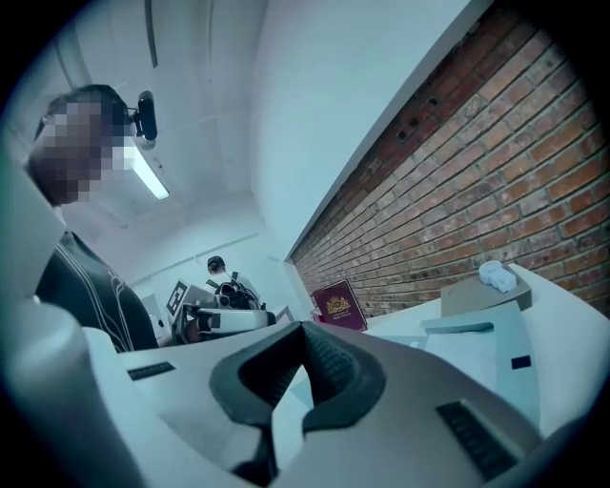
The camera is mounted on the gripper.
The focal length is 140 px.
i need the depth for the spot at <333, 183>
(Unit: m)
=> Approx. 0.75 m.
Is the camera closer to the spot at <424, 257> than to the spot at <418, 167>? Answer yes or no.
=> No.
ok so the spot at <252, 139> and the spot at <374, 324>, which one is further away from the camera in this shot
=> The spot at <252, 139>.
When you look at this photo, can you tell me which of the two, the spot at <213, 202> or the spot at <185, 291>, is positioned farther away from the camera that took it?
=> The spot at <213, 202>.
